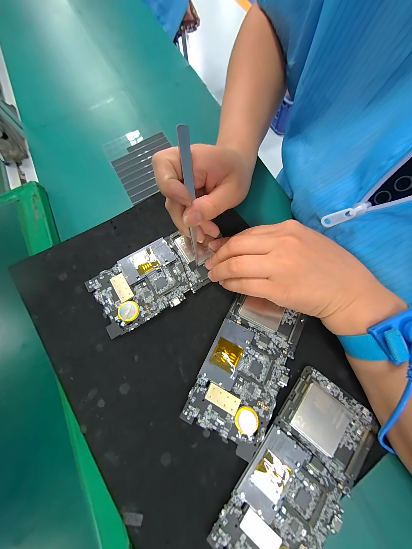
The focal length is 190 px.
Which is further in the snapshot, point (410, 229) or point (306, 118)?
point (306, 118)

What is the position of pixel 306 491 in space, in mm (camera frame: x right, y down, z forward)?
(81, 175, 154)

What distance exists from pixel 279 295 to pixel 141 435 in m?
0.171

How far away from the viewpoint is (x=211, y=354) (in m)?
0.183

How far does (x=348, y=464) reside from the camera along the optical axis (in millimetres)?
159

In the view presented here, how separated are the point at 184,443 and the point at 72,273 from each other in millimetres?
204

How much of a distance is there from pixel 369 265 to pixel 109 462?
0.905ft

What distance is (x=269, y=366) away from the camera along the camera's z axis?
18.1 cm

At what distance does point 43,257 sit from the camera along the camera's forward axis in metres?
0.214

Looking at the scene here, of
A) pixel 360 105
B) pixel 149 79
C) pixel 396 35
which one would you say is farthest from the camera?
pixel 149 79

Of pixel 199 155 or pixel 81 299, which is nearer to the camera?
pixel 199 155

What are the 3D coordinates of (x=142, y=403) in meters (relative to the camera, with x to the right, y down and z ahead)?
(-0.059, 0.120, 0.177)

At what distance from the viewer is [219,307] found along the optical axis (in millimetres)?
206

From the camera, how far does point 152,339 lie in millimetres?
196

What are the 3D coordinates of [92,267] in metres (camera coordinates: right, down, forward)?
(-0.129, -0.009, 0.218)

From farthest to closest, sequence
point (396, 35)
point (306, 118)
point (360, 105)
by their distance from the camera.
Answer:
point (306, 118)
point (360, 105)
point (396, 35)

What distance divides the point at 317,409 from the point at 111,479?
7.27 inches

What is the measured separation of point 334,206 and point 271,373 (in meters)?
0.163

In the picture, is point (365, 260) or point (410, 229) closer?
point (410, 229)

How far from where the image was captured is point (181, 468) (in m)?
0.163

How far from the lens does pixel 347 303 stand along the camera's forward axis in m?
0.148

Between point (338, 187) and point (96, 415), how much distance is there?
0.975 feet

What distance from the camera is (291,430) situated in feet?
0.550
